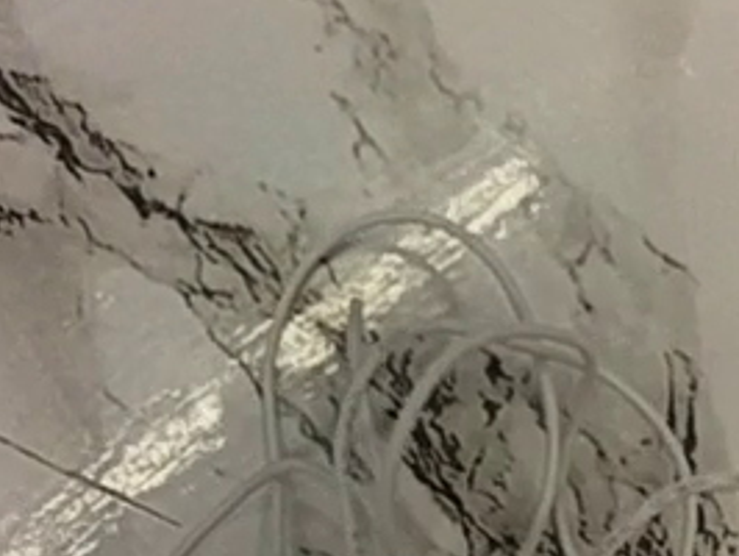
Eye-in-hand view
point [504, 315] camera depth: 0.142 m
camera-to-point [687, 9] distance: 0.154 m
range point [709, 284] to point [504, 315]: 0.035 m
